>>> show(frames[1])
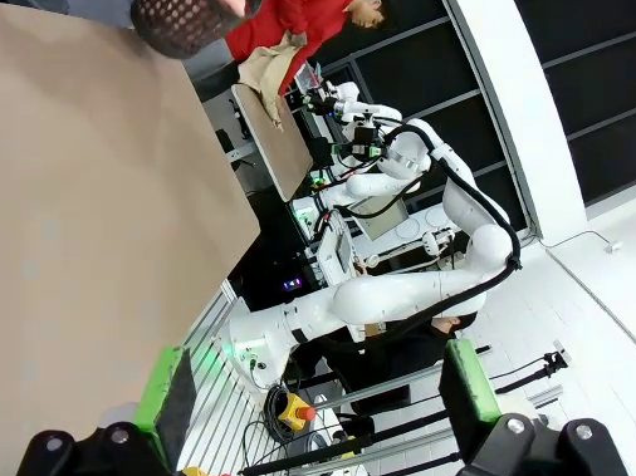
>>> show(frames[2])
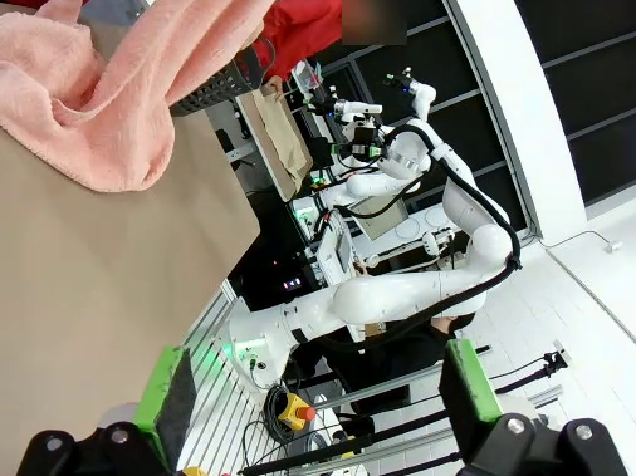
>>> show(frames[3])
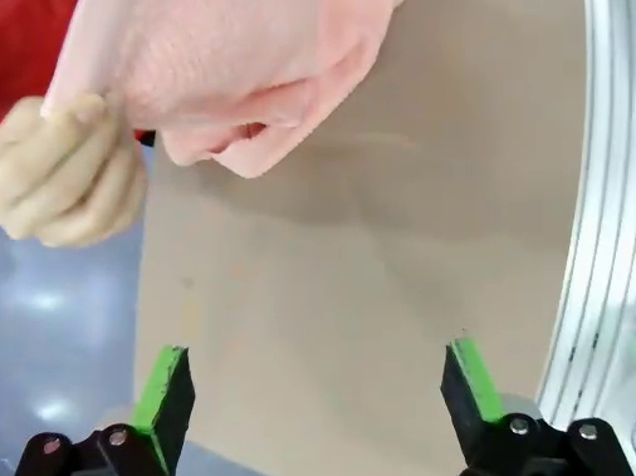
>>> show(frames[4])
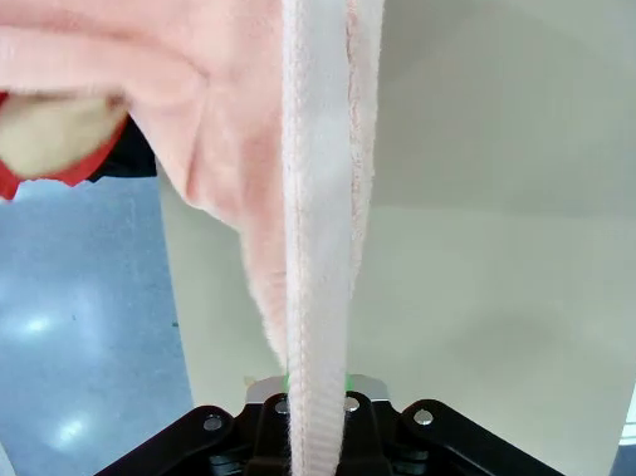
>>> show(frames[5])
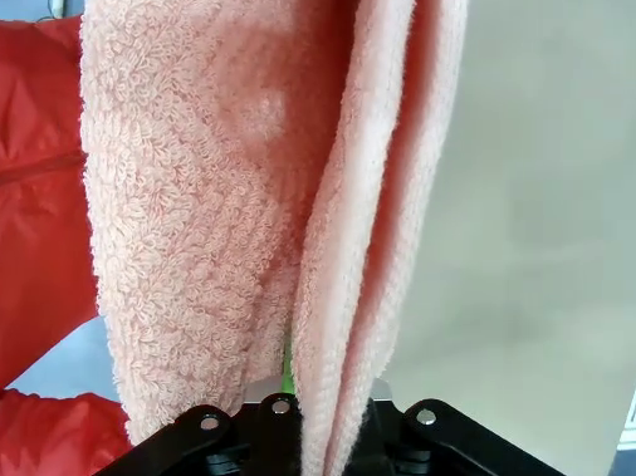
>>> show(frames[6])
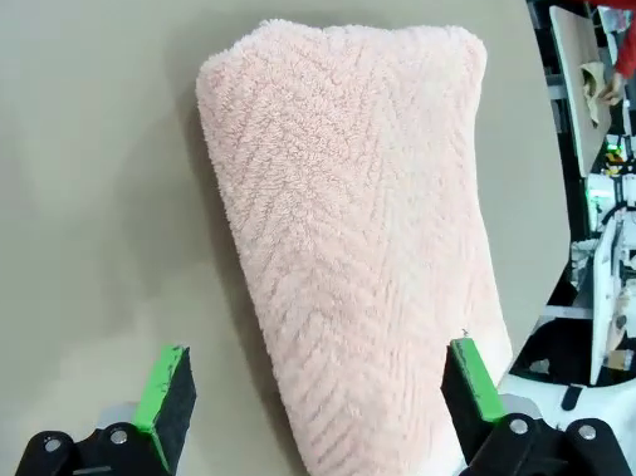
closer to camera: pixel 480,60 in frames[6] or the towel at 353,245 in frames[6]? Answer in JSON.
{"value": "towel at 353,245 in frames[6]"}
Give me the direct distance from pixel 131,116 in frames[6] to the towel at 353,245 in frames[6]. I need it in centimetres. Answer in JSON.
{"value_cm": 11}
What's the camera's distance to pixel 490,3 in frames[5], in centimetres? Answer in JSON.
{"value_cm": 42}
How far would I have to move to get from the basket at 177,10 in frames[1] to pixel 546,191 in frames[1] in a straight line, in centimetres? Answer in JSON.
{"value_cm": 433}
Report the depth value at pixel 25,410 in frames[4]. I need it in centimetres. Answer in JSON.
{"value_cm": 233}
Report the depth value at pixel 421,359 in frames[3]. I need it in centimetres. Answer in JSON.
{"value_cm": 52}
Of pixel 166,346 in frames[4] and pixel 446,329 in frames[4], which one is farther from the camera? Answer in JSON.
{"value": "pixel 166,346 in frames[4]"}
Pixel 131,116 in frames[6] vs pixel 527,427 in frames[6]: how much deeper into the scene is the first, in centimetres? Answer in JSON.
{"value_cm": 8}
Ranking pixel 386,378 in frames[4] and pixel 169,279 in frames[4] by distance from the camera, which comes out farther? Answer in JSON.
{"value": "pixel 169,279 in frames[4]"}
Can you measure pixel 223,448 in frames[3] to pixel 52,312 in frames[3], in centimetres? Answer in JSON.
{"value_cm": 201}
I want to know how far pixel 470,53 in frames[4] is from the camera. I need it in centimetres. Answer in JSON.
{"value_cm": 42}
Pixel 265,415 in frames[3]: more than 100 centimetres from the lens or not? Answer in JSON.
{"value": false}
